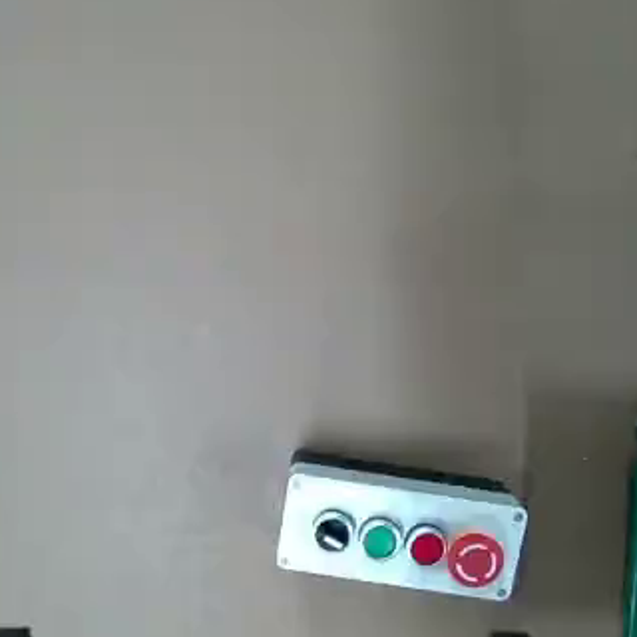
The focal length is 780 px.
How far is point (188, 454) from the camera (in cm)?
60.5
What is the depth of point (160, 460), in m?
0.606
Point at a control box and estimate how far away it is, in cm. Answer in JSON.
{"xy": [421, 530], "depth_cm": 53.7}
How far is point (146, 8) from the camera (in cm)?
54.6
